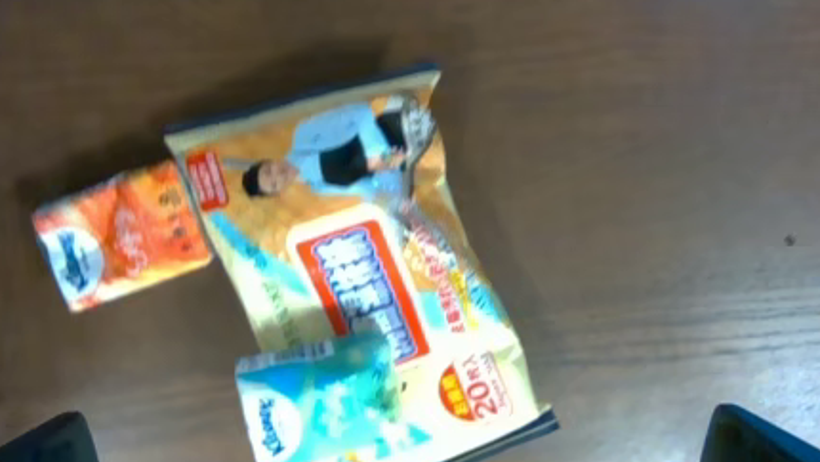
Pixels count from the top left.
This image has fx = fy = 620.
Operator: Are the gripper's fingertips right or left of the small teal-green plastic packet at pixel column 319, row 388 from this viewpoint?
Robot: Right.
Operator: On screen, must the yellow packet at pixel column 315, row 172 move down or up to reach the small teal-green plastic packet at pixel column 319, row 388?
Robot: Down.
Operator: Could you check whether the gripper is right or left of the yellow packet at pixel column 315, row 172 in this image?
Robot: Right.
